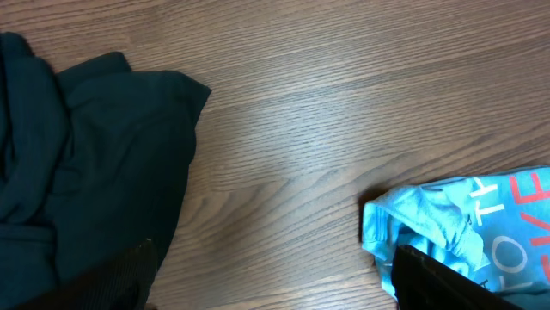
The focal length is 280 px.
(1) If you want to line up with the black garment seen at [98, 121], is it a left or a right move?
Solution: left
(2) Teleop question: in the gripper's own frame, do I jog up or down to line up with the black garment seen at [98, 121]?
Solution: down
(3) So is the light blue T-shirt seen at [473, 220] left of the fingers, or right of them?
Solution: right
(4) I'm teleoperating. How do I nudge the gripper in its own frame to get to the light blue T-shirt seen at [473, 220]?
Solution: 0.214 m to the right; 0.122 m down; 0.168 m forward
